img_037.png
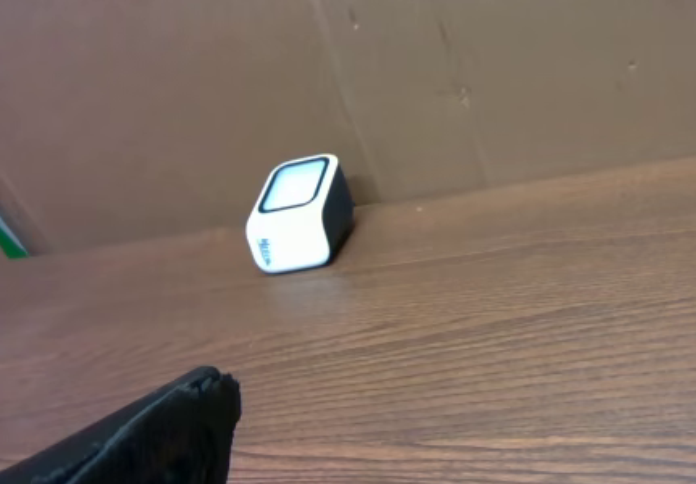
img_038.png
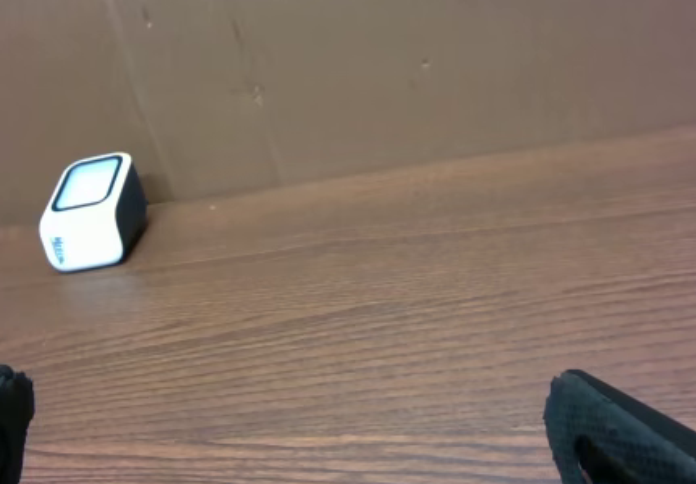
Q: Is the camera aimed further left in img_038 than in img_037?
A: no
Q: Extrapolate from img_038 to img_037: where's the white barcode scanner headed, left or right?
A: right
